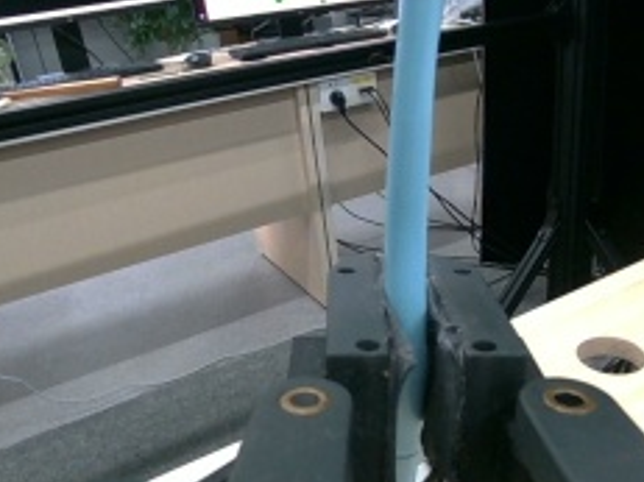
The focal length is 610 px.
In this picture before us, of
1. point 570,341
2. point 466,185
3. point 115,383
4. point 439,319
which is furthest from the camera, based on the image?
point 466,185

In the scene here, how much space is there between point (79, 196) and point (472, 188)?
3.747ft

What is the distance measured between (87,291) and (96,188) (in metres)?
0.850

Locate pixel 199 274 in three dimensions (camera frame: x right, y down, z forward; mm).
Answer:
(-424, 118, 2120)

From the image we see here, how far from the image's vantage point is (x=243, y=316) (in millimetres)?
1818

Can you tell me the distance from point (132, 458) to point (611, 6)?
1.391m

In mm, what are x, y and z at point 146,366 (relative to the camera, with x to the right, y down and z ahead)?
(-476, 343, 1653)

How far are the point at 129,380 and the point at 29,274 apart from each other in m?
0.393

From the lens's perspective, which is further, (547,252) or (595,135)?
(547,252)

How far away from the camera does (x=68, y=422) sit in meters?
1.474

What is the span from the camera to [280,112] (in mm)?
1495

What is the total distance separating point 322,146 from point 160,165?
0.406m

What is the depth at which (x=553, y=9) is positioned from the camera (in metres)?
1.236

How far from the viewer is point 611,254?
1352 millimetres

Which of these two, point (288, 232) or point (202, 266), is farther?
point (202, 266)

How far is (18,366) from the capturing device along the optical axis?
1.740m

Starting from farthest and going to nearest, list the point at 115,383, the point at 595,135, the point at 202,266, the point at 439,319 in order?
the point at 202,266 → the point at 115,383 → the point at 595,135 → the point at 439,319

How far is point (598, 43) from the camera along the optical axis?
1.231m

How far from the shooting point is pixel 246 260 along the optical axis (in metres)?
2.180

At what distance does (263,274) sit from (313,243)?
0.385 m

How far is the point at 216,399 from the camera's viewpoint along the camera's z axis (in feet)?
4.840

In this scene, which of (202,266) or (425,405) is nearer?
(425,405)

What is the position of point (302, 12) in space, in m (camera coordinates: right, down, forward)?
(-0.054, -0.657, 1.760)
